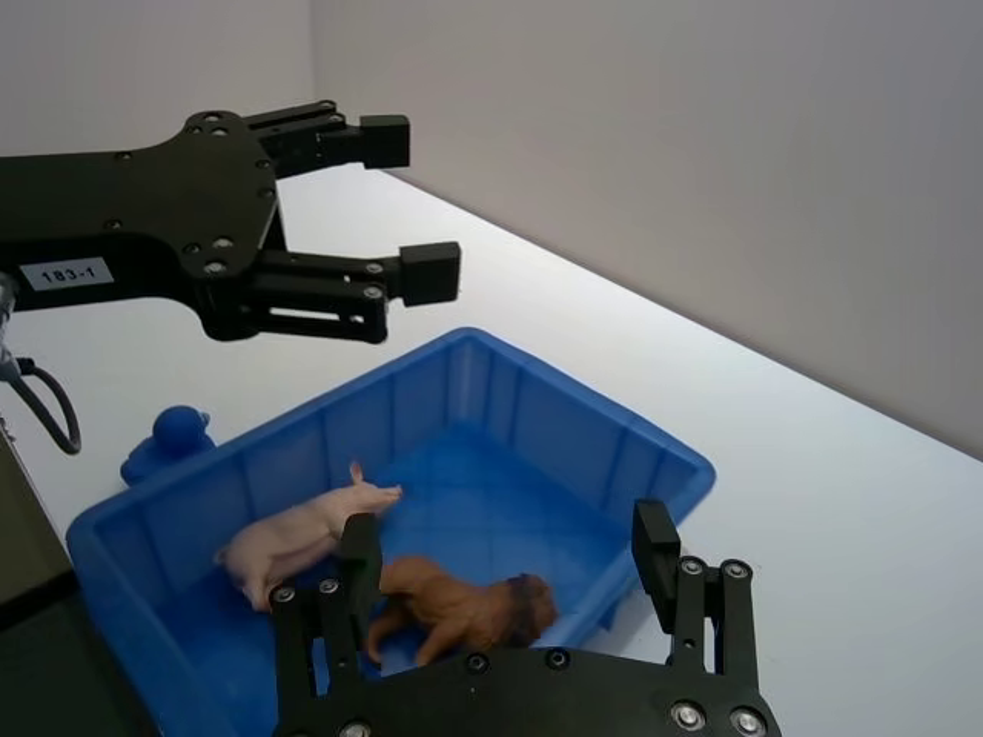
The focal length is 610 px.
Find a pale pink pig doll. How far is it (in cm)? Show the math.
Location: (284, 544)
Edge pixels: (236, 585), (363, 478)
Span in the image = √((363 - 236)² + (585 - 478)²) = 166 px
Real span ≈ 8.2 cm
Distance from the camera = focal length × real span / span in the image = 610 × 8.2 / 166 = 30.1 cm
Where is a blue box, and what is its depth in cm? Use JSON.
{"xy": [519, 467], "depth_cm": 38.4}
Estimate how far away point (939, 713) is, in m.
0.28
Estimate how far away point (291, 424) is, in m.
0.30
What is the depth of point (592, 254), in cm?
62.5
